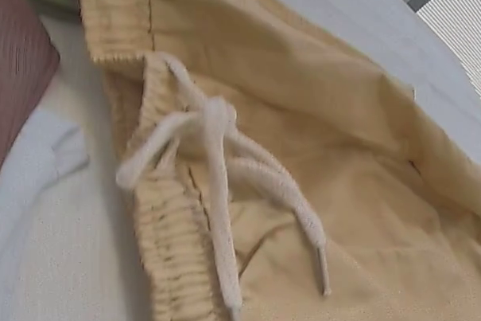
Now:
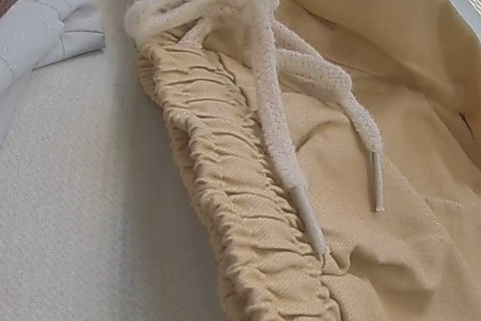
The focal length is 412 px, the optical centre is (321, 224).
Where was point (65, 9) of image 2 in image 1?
[55, 139]
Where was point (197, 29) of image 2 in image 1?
[169, 151]
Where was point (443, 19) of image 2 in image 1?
[382, 90]
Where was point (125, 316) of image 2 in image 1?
out of view
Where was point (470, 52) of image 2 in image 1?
[410, 112]
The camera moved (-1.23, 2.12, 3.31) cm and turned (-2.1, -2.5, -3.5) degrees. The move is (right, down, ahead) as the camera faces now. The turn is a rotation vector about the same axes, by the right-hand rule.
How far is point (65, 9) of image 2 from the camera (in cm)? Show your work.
In image 1: (55, 139)
Lens distortion: too large to triangulate
Depth by eye ≈ 10.2 cm
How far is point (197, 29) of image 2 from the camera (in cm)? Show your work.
In image 1: (169, 151)
Lens distortion: too large to triangulate
Depth by eye ≈ 11.1 cm
